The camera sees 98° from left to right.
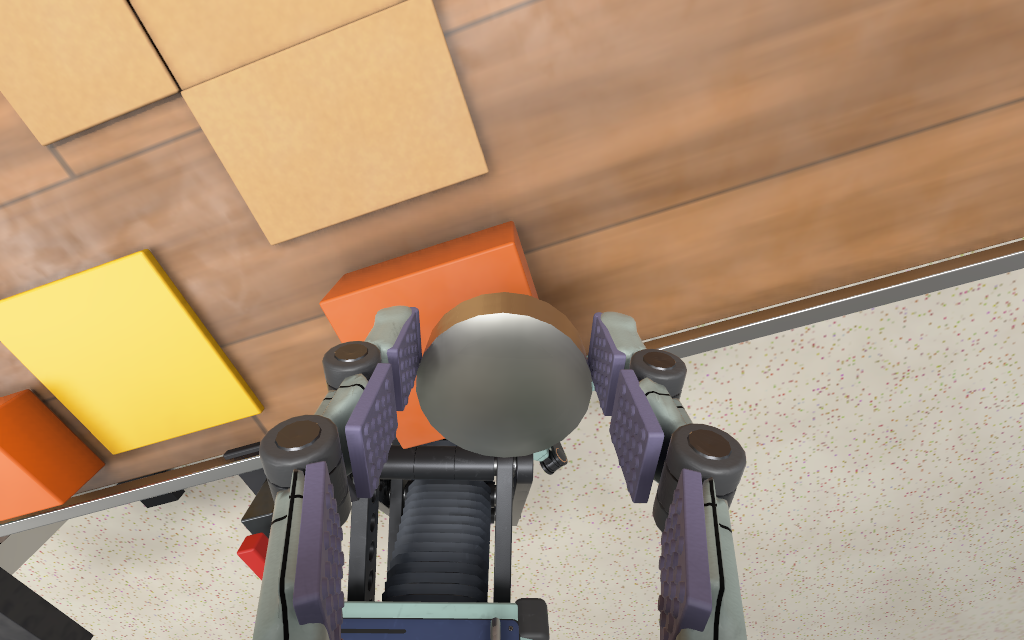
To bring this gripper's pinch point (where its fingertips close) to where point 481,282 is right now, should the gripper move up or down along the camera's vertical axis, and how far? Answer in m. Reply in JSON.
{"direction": "up", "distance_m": 0.037}

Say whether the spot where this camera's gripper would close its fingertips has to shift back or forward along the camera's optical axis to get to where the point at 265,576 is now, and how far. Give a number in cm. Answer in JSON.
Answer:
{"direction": "back", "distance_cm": 6.7}

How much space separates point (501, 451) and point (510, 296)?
0.189ft

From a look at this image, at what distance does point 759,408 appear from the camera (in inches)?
57.56

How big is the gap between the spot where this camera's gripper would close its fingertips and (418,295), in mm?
152

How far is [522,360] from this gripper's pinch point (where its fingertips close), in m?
0.007

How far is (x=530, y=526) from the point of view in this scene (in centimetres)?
171.9

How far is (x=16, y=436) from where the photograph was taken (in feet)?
1.140

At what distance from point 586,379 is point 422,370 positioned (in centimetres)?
5.5

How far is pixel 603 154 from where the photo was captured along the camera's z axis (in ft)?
0.942

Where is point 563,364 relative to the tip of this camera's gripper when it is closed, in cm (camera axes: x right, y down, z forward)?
(1.9, 0.1, 0.4)

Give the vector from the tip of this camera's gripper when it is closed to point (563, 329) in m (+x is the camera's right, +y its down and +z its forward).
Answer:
(0.019, -0.011, 0.004)

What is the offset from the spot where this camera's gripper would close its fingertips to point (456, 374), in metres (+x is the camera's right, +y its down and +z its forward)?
(-0.016, 0.004, 0.006)

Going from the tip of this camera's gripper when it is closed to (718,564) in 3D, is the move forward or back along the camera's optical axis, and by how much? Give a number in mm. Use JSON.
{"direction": "back", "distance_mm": 69}

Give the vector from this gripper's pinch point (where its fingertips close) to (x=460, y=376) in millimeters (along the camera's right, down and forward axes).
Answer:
(-15, 5, 7)

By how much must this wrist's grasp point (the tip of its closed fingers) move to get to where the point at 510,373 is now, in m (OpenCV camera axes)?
(0.002, 0.004, 0.006)

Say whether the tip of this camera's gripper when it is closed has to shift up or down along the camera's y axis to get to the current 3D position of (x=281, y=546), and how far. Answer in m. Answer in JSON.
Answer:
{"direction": "down", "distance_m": 0.025}

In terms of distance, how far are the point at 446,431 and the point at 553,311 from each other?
57 millimetres

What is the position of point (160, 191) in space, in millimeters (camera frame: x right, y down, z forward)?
(-234, -85, 295)

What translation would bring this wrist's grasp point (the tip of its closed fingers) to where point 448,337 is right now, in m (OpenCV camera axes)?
(-0.018, -0.008, 0.002)
